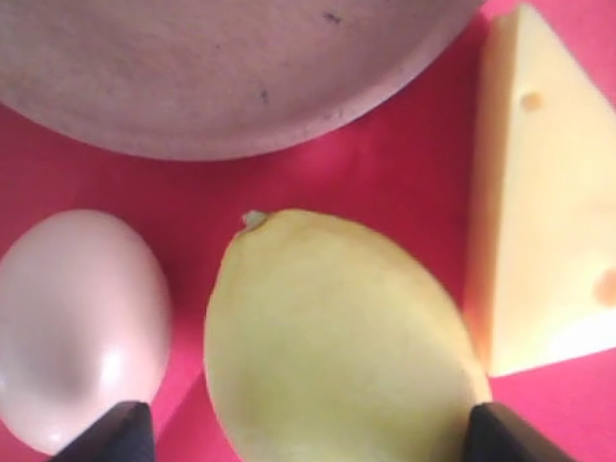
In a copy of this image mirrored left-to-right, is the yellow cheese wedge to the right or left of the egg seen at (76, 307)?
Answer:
Left.
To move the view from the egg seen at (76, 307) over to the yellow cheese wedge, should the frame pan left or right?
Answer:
Right.
